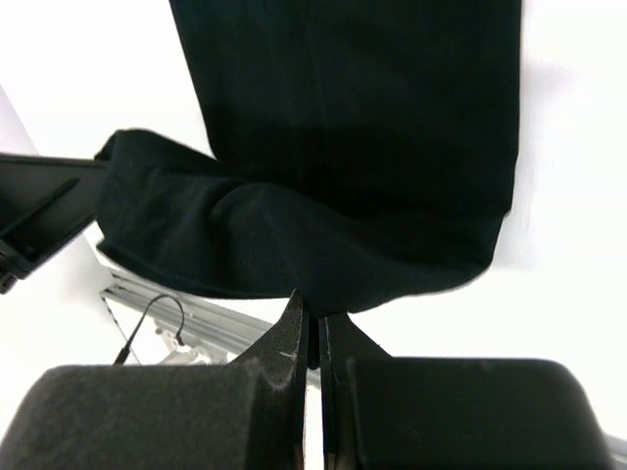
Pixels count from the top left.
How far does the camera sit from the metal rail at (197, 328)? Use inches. In this image, the depth of the metal rail at (197, 328) is roughly 22.8 inches.
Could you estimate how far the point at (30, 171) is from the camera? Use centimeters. The point at (30, 171) appears at a camera distance of 21.4 centimeters.
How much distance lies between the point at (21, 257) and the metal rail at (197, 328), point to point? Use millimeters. Measured in 3D, the distance from the point at (21, 257) to the metal rail at (197, 328) is 393 millimeters.
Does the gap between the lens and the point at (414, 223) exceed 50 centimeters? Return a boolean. false
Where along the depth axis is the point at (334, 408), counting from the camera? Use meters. Looking through the camera, the point at (334, 408) is about 0.047 meters away.
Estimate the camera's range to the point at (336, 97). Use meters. The point at (336, 97) has a depth from the camera of 0.225 meters.
